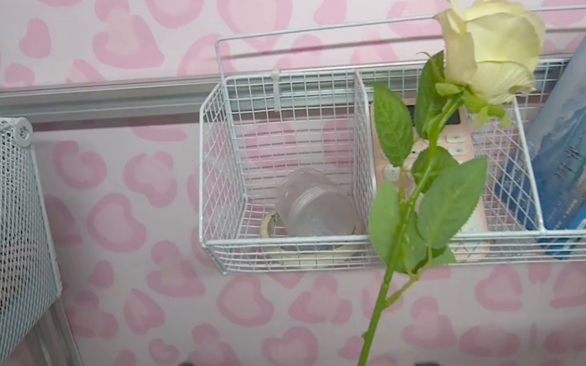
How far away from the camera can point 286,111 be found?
425 millimetres

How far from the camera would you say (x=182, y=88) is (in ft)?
1.29

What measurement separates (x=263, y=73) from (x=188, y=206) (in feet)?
0.55

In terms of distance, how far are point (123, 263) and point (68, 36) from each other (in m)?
0.25

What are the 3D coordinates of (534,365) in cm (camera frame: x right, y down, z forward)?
(30.0, 21.0, 50.9)

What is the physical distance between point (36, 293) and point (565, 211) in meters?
0.45

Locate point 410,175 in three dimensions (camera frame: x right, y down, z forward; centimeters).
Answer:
(7.7, -0.5, 26.3)

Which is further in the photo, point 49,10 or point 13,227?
point 49,10

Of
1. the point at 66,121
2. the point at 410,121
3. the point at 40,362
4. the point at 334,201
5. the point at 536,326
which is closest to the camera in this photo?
the point at 410,121

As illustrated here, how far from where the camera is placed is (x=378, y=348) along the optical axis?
52.1 cm

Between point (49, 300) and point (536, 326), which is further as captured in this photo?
point (536, 326)

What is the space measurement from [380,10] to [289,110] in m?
0.13

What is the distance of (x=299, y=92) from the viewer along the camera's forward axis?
387 mm

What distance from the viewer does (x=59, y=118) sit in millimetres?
412

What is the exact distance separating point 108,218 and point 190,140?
0.14m

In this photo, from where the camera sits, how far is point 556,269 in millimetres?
463

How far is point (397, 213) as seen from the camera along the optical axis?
0.844ft

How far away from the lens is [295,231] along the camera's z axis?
0.33 m

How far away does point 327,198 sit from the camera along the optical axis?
33.2cm

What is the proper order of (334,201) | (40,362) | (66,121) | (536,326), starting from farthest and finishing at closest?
1. (40,362)
2. (536,326)
3. (66,121)
4. (334,201)

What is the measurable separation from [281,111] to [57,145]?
0.835ft

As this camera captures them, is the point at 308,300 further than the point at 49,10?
Yes

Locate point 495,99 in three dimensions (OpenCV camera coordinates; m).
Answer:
(0.124, -0.048, 0.242)
